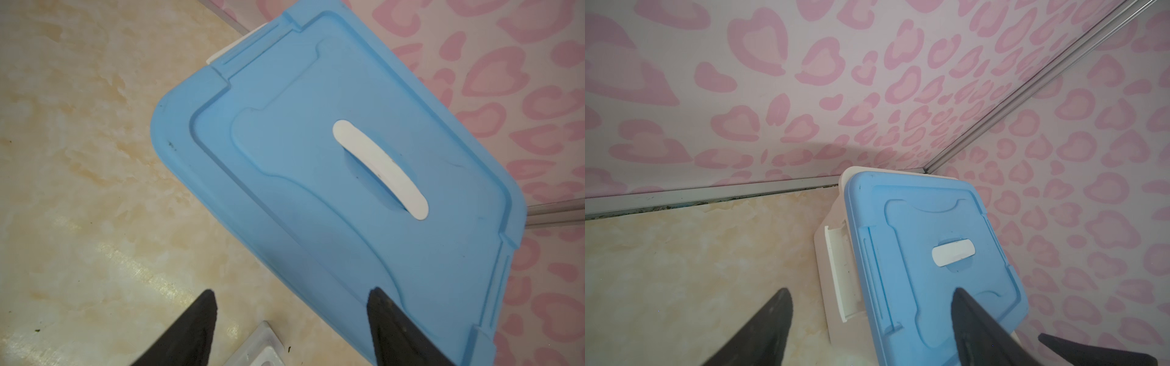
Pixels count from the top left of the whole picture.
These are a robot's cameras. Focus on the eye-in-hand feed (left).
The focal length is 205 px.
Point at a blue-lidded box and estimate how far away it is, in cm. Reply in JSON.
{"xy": [285, 158], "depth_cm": 16.2}
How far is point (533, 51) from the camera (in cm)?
26.7
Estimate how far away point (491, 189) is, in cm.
23.1
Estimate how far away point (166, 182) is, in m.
0.296
